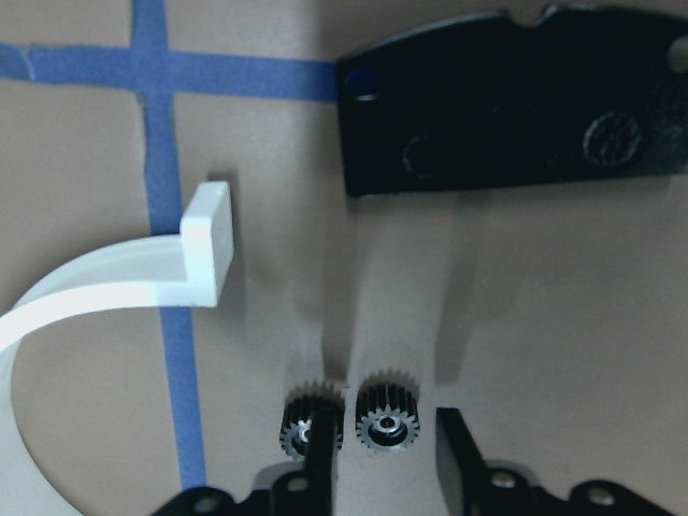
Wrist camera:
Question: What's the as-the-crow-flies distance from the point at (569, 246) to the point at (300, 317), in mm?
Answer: 84

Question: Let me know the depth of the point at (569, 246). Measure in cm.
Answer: 14.7

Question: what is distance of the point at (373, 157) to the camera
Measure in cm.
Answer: 12.6

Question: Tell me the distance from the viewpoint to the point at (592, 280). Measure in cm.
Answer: 15.2

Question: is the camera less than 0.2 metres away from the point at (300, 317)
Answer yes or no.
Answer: Yes.

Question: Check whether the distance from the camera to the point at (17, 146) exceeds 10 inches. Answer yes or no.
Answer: No.

